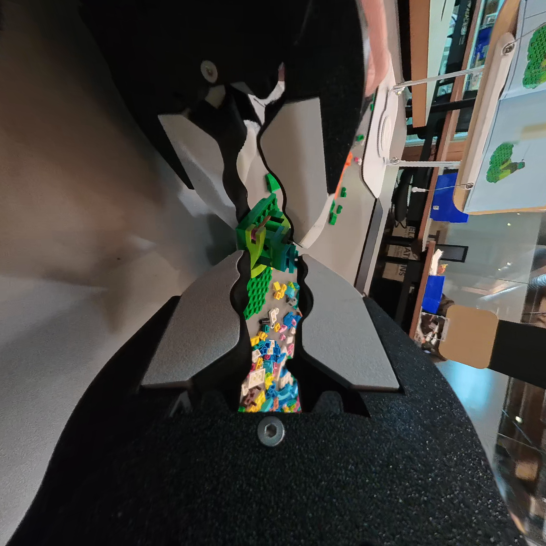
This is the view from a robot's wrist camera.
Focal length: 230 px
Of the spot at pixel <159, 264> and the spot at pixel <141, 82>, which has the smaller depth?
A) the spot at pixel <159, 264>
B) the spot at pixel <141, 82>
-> B
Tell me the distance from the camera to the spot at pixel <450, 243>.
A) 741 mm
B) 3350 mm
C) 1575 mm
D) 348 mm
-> B
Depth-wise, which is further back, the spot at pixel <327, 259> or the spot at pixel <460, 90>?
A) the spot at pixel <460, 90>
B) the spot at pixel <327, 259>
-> A
